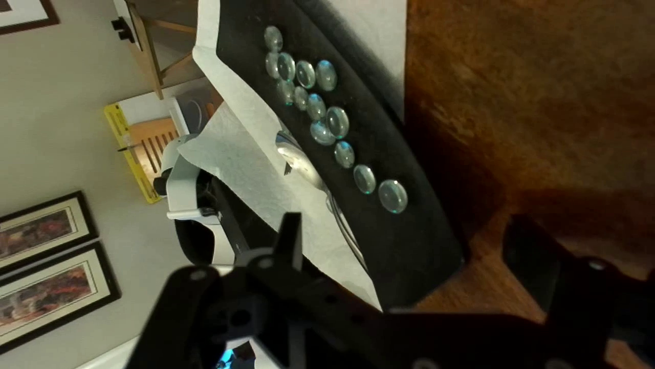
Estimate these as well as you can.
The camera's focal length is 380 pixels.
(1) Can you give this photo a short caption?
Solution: Clear glass beads on a dark surface
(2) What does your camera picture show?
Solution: It shows clear glass beads on a dark, curved-edged surface next to a metal spoon and white paper or cloth, with a brown surface on one side and framed pictures on a wall in the background.
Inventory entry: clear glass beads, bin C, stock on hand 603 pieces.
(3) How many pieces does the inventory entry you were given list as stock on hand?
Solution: 603 pieces
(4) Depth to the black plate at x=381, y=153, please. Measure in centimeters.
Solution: About 21.2 centimetres
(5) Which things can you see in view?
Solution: Glass beads, dark plate-like surface, spoon, white paper or cloth, brown tabletop, framed pictures, gripper
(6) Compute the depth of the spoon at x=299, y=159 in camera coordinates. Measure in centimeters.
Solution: About 30.4 centimetres
